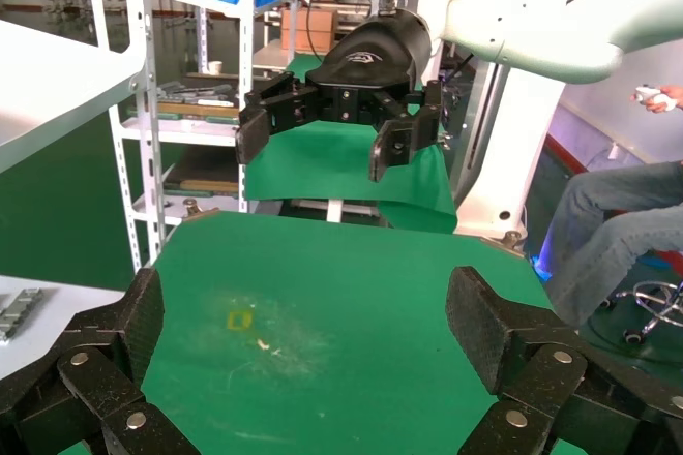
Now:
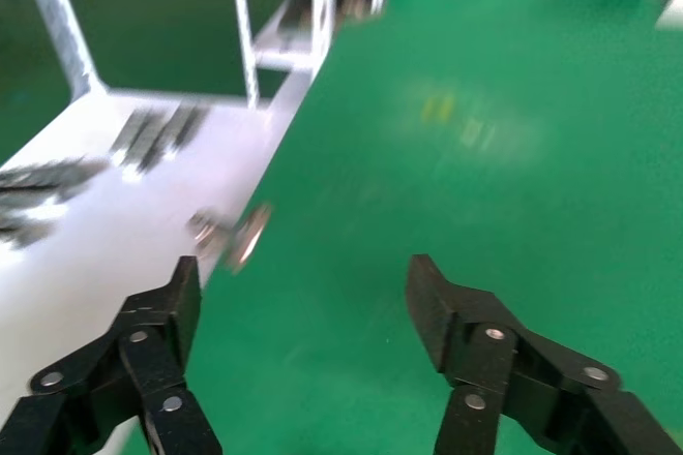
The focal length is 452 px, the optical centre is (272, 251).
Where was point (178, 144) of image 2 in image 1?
[14, 330]
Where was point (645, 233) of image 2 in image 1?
[389, 444]
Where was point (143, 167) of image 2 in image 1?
out of view
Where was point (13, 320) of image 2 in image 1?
out of view
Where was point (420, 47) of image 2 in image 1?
[243, 248]
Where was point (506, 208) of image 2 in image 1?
[282, 422]
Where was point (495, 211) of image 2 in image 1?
[272, 426]
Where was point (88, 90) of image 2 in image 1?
out of view
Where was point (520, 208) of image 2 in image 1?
[293, 422]
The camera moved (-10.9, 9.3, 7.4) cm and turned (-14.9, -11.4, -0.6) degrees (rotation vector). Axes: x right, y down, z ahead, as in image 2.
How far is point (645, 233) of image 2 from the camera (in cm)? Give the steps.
Match in image 1: (389, 444)
Lens distortion: small
Without the rotation = (389, 444) rotated by (14.9, 11.4, 0.6) degrees = (477, 326)
Parallax in x = 477 - 645 = -168 px
Pixels from centre = 477 - 272 = 205 px
Depth = (focal length * move right - pixels from centre * move ahead) / parallax = (452 * (-10.9) - 205 * 7.4) / (-168) = (-4926.8 - 1517) / (-168) = -6443.8 / (-168) = 38.4 cm
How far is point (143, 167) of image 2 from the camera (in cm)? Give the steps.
Match in image 1: out of view, so can't triangulate
Depth ~ 65.3 cm
